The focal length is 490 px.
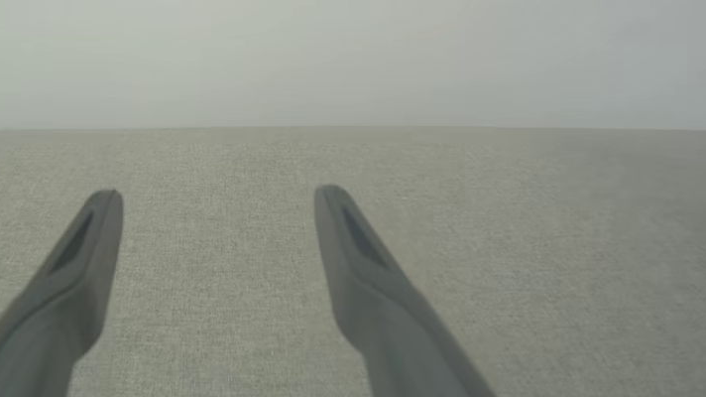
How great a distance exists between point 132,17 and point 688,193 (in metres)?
0.59

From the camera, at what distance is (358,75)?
662mm

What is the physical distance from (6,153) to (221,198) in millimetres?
219

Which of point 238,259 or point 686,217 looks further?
point 686,217

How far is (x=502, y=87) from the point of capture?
715mm

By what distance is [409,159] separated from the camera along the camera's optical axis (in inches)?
17.17

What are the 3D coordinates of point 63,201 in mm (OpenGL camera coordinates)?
(-209, -4, -319)

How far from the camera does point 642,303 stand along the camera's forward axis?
0.31 meters

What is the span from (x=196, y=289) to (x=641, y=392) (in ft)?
0.74

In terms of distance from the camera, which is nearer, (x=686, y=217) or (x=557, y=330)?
(x=557, y=330)

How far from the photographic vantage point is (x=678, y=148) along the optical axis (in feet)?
1.73

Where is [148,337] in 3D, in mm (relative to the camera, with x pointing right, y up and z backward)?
(-103, -72, -236)

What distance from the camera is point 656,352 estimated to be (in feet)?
0.94

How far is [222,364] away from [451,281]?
14.3 cm

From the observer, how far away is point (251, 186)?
1.207ft

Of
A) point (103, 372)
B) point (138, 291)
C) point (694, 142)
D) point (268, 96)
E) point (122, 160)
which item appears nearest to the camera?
point (103, 372)

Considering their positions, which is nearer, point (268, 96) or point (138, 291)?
point (138, 291)

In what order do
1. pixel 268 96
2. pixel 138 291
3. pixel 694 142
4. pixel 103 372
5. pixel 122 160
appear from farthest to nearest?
pixel 268 96 → pixel 694 142 → pixel 122 160 → pixel 138 291 → pixel 103 372

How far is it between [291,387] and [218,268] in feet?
0.28

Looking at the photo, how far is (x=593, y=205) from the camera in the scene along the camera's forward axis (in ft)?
1.30

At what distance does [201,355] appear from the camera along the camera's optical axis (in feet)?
0.77

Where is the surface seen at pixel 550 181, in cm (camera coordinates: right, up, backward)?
(15.4, 1.5, -42.5)

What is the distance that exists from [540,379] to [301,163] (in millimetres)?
230
